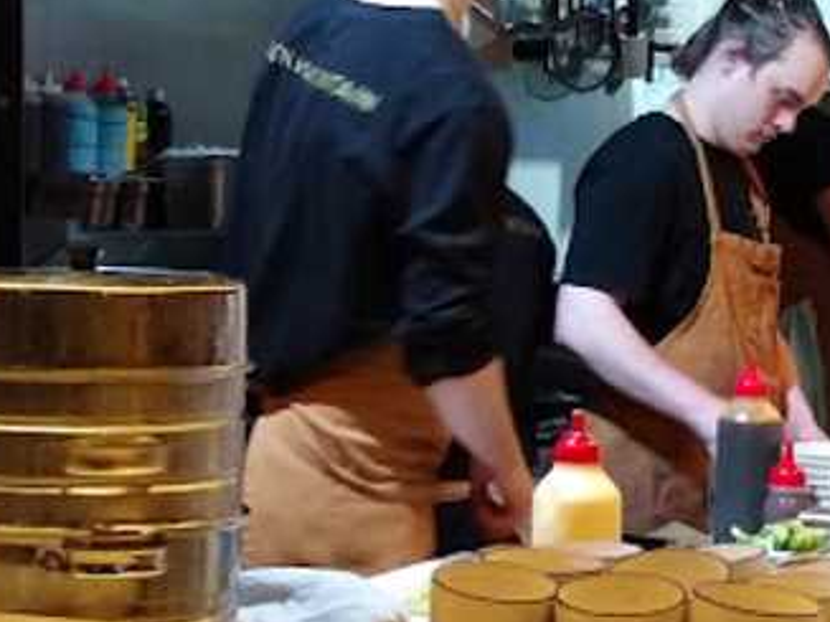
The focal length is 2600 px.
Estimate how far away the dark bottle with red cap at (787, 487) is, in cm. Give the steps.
Edge pixels: (791, 442), (784, 520)
Actual size ≈ 8.7 cm
Apparent size = √((791 − 784)² + (520 − 442)²) = 78 px
Depth = focal length × actual size / apparent size = 2600 × 8.7 / 78 = 290.0 cm
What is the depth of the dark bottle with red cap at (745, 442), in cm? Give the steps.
Edge pixels: (756, 366), (727, 542)
Actual size ≈ 20.2 cm
Apparent size = √((756 − 727)² + (542 − 366)²) = 178 px
Depth = focal length × actual size / apparent size = 2600 × 20.2 / 178 = 295.1 cm
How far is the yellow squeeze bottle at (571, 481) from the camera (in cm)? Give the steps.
Edge pixels: (580, 412), (574, 549)
Actual size ≈ 13.3 cm
Apparent size = √((580 − 574)² + (549 − 412)²) = 137 px
Depth = focal length × actual size / apparent size = 2600 × 13.3 / 137 = 252.4 cm
